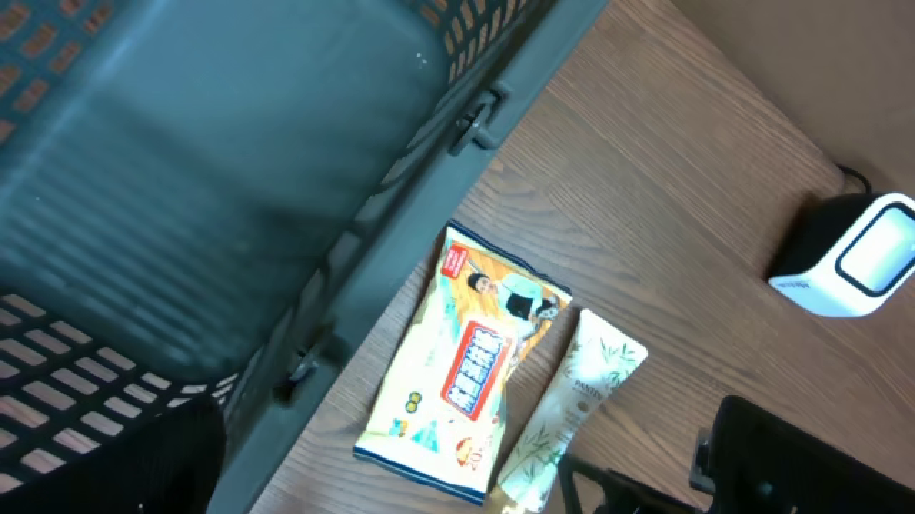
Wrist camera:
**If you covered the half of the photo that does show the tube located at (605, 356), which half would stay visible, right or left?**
left

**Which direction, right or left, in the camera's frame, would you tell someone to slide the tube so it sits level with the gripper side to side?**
left

